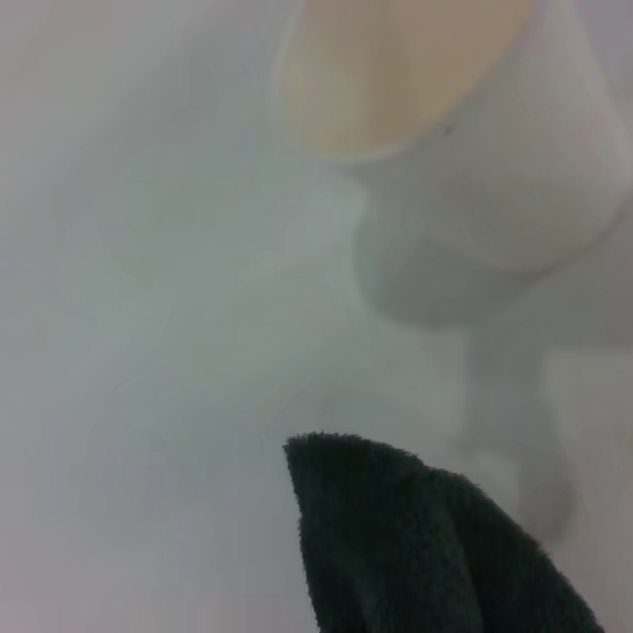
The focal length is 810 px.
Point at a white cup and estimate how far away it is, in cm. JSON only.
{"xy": [514, 166], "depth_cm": 18.4}
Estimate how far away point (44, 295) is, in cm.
40.6
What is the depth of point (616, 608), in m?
0.188
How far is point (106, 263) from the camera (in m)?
0.381
